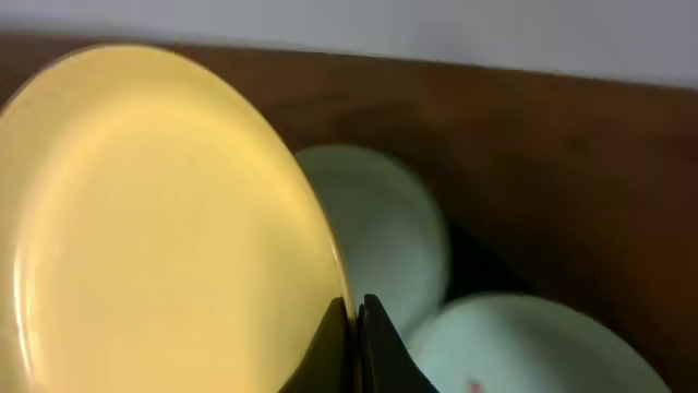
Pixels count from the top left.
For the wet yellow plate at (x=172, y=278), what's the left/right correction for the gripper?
7.0 cm left
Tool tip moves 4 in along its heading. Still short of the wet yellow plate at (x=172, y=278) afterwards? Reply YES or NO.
NO
